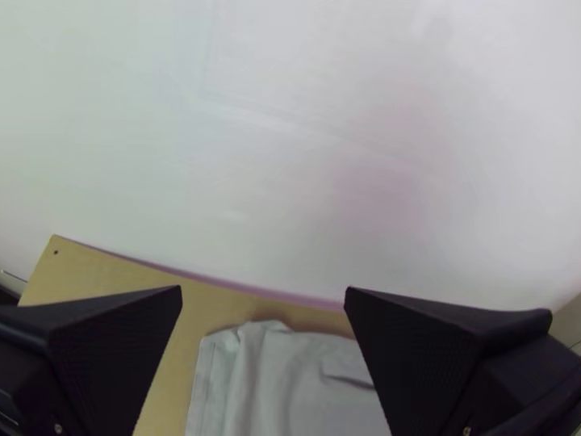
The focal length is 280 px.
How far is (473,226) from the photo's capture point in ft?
0.92

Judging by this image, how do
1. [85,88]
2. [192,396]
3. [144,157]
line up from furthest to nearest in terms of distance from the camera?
[192,396], [144,157], [85,88]

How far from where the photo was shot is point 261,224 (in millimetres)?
287

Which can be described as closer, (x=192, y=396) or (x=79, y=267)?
(x=192, y=396)

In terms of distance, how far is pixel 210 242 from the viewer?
31.3cm

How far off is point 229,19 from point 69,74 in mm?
142

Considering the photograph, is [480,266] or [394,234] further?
[480,266]

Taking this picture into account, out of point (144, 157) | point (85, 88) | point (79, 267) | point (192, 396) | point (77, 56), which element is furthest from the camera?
point (79, 267)

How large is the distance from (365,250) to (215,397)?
0.823 feet

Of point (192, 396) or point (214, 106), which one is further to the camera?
point (192, 396)

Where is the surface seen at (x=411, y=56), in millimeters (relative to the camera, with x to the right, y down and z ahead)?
(86, -110, 155)

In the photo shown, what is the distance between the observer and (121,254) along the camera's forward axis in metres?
0.34

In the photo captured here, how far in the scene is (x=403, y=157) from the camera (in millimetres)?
219

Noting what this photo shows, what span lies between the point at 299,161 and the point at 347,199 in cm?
6.2

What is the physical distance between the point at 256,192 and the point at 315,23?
15.6 centimetres

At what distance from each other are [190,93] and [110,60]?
7.2cm

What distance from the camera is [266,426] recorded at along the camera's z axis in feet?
0.88

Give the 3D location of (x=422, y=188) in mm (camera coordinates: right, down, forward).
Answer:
(126, -28, 244)

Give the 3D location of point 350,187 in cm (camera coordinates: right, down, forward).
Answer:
(5.4, -2.7, 24.7)

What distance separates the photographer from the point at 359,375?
13.78 inches

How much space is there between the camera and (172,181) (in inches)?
9.61

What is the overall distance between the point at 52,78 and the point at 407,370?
0.30 m

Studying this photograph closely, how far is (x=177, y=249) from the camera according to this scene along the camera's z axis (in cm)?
32.5
